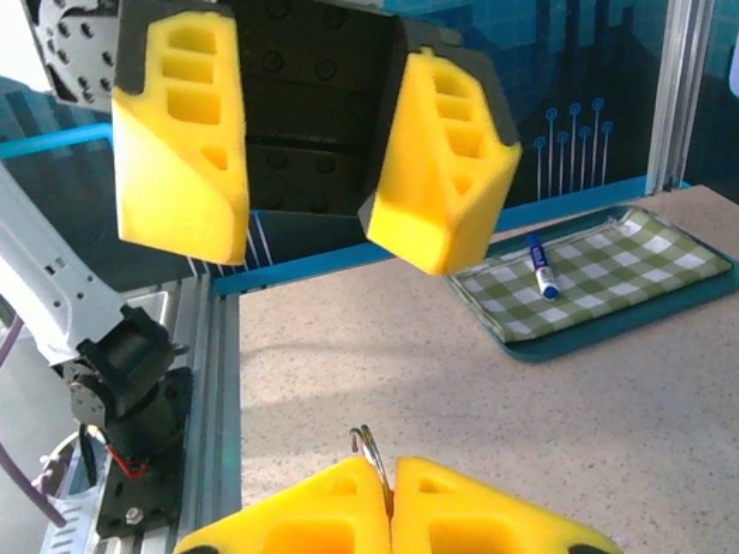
### How far into the scene is the blue-and-white pen located at (539, 267), counting from the camera? Reply in plain English.
Approximately 26.2 inches.

### Depth of the point at (195, 440) from the viewer? Reply in plain English.
Roughly 21.7 inches.

### Checking: how far is the point at (710, 199) from my camera right now? Reply in plain English.
The point at (710, 199) sits about 30.5 inches away.

### distance from camera to the point at (698, 417)? Reply in plain English.
It's roughly 18.8 inches from the lens.

### Which is at less depth: the point at (694, 203) or the point at (384, 457)? Reply in plain English.
Should be the point at (384, 457).

